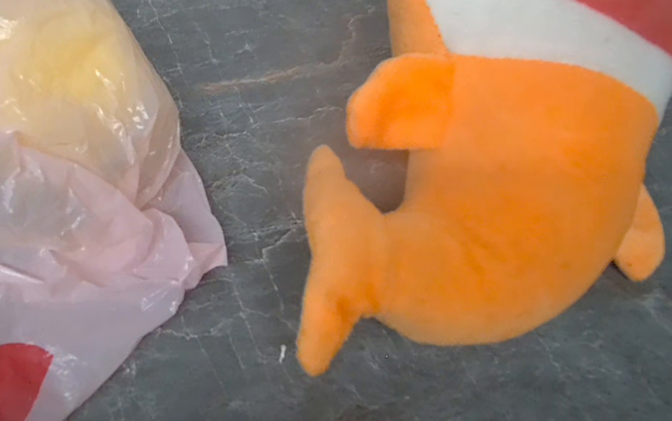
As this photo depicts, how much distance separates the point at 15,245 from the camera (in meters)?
0.159

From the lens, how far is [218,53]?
293 millimetres

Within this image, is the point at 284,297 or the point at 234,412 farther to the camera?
the point at 284,297

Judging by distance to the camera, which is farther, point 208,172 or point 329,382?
point 208,172

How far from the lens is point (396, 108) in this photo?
0.678 ft

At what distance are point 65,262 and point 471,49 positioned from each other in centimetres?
15.4

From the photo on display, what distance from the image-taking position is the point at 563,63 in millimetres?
206

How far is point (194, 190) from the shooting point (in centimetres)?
22.1

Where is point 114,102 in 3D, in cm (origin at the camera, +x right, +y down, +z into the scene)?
(-7.7, -3.5, 18.5)

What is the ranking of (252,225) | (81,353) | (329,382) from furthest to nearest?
1. (252,225)
2. (329,382)
3. (81,353)

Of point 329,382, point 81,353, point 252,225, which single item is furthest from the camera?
point 252,225

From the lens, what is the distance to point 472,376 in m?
0.211

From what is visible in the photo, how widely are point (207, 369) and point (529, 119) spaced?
0.128 meters

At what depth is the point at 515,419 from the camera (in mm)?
205

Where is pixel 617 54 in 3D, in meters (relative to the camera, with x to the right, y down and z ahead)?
(0.086, -0.047, 0.211)

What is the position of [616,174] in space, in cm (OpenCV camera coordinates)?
(8.2, -1.1, 20.4)

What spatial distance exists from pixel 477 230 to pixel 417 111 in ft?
0.159

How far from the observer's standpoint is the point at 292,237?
0.231m

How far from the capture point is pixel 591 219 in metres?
0.197

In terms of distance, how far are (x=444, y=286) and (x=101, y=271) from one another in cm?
10.5

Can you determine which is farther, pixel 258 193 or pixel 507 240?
pixel 258 193

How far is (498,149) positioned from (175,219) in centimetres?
11.1

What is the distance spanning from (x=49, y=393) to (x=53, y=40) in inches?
4.23
